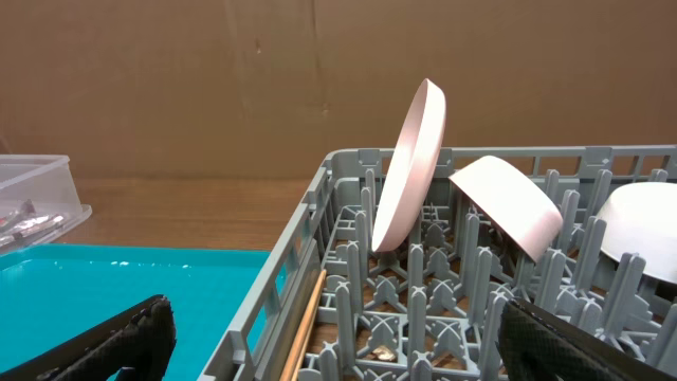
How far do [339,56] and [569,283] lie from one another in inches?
17.85

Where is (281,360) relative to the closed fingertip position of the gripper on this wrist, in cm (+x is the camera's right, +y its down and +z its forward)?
(-4.0, 9.2, 16.0)

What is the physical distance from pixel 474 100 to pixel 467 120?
0.03 metres

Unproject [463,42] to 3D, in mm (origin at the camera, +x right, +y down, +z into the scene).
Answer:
(201, -229, 535)

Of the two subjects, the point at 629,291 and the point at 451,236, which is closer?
the point at 629,291

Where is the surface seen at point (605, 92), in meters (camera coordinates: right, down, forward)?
(0.422, -0.151, 0.531)

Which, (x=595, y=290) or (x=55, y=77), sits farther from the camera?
(x=55, y=77)

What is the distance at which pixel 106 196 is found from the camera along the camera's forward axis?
2.186ft

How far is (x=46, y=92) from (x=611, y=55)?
1.03 meters

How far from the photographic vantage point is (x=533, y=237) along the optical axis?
300 mm

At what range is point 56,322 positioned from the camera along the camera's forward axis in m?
0.36

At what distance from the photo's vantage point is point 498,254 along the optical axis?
35.6 cm

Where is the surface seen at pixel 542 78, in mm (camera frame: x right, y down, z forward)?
(326, -174, 537)

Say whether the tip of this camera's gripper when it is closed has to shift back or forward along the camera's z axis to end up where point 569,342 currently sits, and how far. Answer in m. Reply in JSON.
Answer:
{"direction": "back", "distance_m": 0.027}

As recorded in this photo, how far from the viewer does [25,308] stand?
0.38 m

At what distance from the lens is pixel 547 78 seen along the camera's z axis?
0.54m

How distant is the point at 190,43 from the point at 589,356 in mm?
685

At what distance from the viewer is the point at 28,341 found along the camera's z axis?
337 millimetres

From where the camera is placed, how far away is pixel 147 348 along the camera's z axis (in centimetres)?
8.2

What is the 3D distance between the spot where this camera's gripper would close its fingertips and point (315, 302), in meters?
0.23

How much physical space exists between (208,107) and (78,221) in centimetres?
29.3

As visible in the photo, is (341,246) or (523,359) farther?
(341,246)

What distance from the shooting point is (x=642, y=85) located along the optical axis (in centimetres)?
51.9

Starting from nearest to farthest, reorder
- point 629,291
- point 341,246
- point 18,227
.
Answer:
point 629,291, point 341,246, point 18,227

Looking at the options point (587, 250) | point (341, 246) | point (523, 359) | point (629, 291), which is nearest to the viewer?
point (523, 359)

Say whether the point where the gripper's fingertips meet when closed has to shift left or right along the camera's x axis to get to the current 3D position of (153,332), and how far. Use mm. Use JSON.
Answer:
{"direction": "left", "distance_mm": 45}

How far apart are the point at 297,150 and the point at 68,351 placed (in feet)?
1.98
